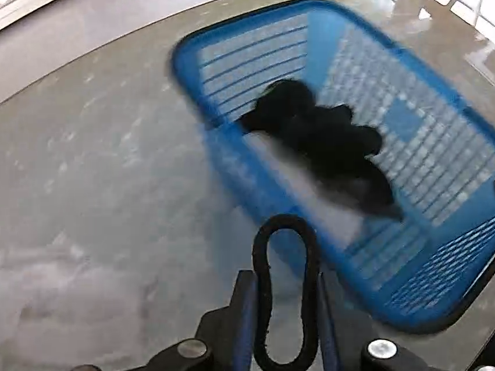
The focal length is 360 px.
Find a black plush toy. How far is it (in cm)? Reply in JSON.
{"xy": [335, 147], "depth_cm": 29.4}
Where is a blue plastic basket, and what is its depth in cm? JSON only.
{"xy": [435, 187], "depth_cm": 31.4}
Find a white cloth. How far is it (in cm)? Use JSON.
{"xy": [61, 307], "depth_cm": 25.8}
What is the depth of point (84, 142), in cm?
35.0
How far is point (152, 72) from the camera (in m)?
0.413
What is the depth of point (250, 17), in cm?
27.2
